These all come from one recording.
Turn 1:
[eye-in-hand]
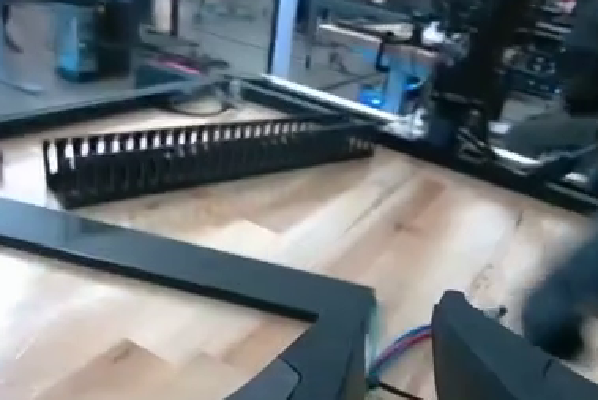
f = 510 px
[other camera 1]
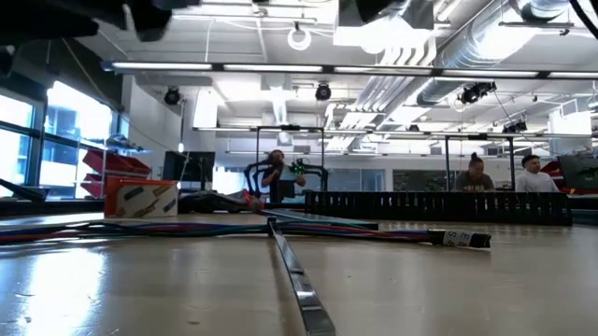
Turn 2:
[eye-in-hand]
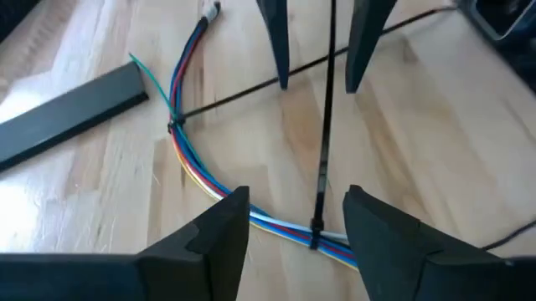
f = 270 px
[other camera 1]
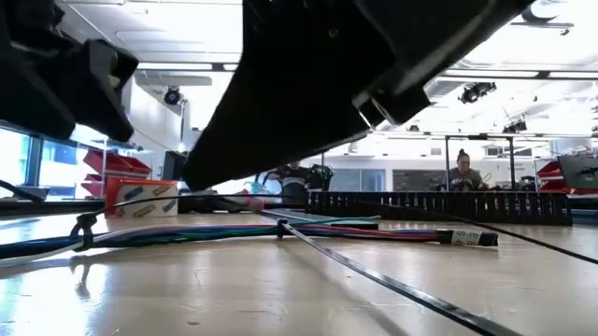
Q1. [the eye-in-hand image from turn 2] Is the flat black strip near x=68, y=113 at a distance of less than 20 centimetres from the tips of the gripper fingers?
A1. no

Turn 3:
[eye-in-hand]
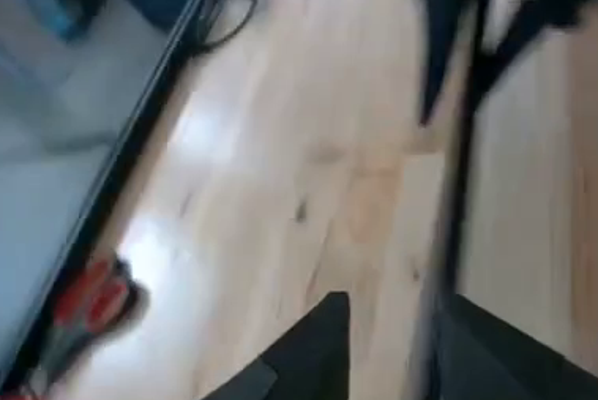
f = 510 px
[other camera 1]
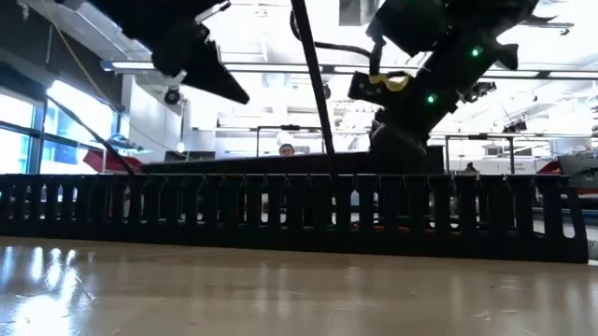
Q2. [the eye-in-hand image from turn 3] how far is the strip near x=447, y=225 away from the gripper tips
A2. 19.8 centimetres

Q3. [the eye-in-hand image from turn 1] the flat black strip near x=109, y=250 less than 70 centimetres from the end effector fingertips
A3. yes

